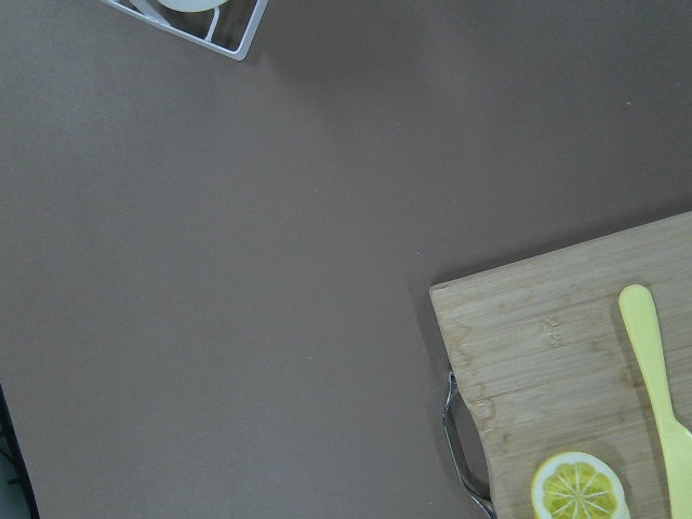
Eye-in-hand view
In this picture, how far from the camera is the surface at x=627, y=429 in centimeters?

34.2

So how far away from us is the surface at x=294, y=490 in this picture in centimeters?

38.4

which is deeper the surface at x=67, y=200 or the surface at x=673, y=424

surface at x=67, y=200

Give me the direct distance from the surface at x=674, y=21 to the surface at x=627, y=429. In centimeters, please.

28.6

So how far away from us is the surface at x=444, y=442 in this picture in centimeters?

37.2

If I'm looking through this camera, how far away is the surface at x=674, y=21 in centimeters?

34.9

So how far is the surface at x=67, y=200 from the surface at x=438, y=36 in centimeters?

30.8

